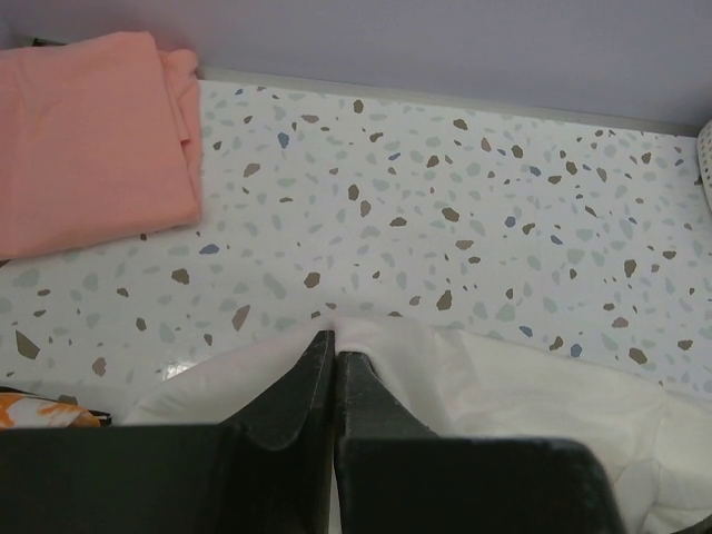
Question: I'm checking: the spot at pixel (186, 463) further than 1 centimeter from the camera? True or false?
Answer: True.

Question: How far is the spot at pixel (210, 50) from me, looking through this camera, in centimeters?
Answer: Around 51 centimeters.

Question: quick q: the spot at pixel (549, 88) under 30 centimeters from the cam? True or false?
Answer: False.

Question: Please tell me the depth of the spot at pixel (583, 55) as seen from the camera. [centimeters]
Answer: Around 50 centimeters.

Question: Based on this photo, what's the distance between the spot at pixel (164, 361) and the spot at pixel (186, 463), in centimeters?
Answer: Around 42 centimeters.

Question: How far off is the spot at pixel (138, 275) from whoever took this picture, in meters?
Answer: Around 0.43 meters.

